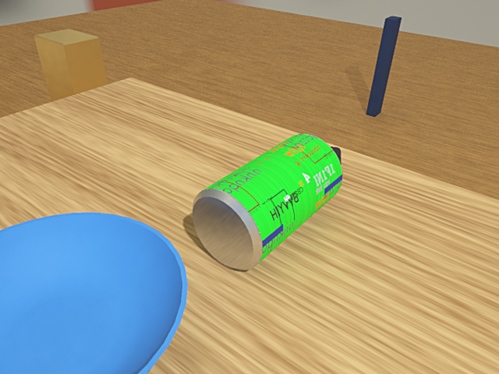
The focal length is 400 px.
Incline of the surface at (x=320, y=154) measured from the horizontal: 32°
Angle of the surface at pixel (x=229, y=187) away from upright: 86°
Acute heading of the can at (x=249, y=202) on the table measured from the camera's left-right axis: 51°
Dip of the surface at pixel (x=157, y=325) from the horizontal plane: 44°
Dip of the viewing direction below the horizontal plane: 34°
